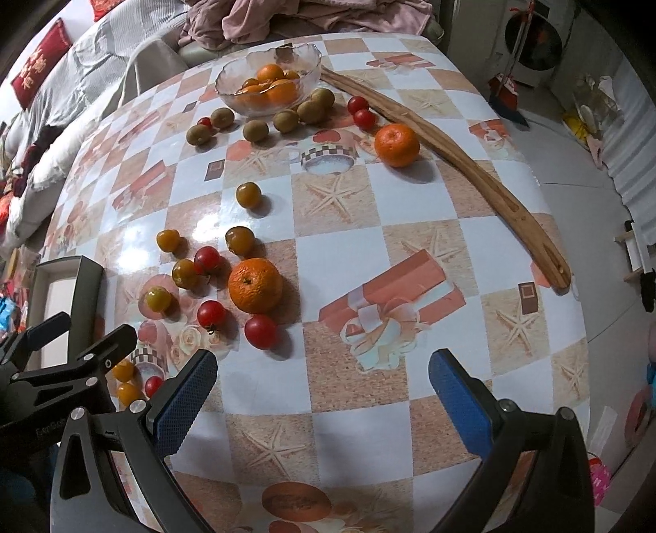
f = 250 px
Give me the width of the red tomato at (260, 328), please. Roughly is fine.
Maybe 2 centimeters.
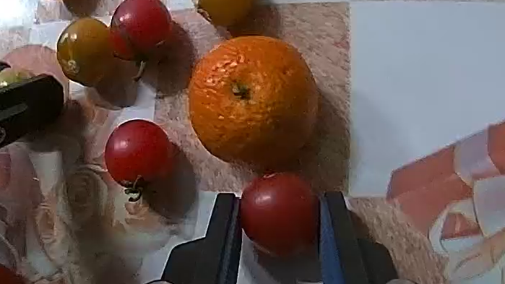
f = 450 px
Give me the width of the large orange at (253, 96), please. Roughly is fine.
Maybe 4 centimeters.
